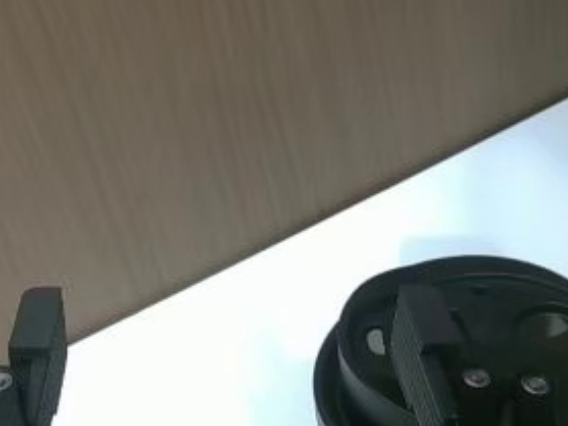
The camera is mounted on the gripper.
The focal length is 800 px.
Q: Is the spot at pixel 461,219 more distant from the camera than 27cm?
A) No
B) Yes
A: B
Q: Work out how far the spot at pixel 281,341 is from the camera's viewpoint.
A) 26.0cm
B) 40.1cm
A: B
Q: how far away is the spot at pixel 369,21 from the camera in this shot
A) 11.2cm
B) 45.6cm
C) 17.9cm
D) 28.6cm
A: B
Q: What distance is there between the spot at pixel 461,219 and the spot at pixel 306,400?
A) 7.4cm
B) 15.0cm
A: B
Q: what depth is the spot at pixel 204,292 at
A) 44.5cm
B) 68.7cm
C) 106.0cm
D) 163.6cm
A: A
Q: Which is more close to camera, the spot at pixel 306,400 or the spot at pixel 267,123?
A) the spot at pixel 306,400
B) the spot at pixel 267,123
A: A
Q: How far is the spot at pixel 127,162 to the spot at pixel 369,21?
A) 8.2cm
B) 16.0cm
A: B
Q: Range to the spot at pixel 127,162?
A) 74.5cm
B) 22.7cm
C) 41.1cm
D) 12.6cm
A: C
